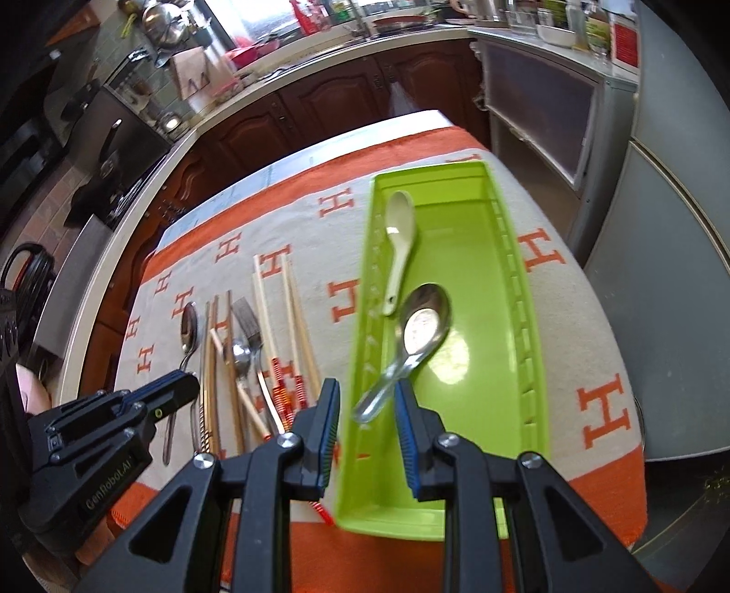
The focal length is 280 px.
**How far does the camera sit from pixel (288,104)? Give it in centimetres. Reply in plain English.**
The estimated depth of pixel (288,104) from the camera is 76.1 centimetres.

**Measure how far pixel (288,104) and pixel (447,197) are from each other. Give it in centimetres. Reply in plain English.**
The estimated distance from pixel (447,197) to pixel (288,104) is 88.0 centimetres.

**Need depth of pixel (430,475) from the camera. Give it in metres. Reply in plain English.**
Along the camera's viewing axis, pixel (430,475) is 0.070 metres out.

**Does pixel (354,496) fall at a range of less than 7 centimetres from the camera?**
no

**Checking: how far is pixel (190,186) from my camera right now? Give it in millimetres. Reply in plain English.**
Seen from the camera, pixel (190,186) lies at a depth of 740 millimetres.

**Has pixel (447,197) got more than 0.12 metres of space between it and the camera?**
yes

